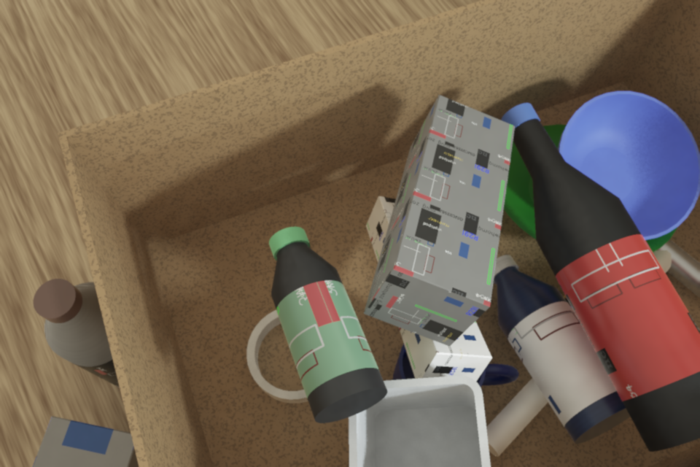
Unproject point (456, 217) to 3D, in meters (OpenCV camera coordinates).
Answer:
(0.077, -0.011, 0.451)

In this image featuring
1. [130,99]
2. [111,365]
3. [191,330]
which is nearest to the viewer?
[111,365]

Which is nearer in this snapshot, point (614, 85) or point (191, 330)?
point (191, 330)

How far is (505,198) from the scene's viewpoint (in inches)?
25.40

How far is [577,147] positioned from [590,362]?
0.777 feet

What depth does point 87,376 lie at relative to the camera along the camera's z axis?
620mm

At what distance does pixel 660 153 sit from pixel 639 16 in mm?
142

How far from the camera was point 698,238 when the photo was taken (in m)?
0.677

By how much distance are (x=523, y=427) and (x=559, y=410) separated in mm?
57

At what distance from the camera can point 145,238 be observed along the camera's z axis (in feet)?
2.148

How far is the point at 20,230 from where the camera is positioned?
2.243ft

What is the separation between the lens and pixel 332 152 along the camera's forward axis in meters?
0.647

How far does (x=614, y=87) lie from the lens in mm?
757

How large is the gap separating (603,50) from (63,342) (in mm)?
599

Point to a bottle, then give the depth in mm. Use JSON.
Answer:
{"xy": [615, 290], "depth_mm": 478}

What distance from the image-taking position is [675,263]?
0.641 meters

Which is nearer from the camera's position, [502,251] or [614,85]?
[502,251]

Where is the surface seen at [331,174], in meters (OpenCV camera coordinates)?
(-0.020, -0.064, 0.687)
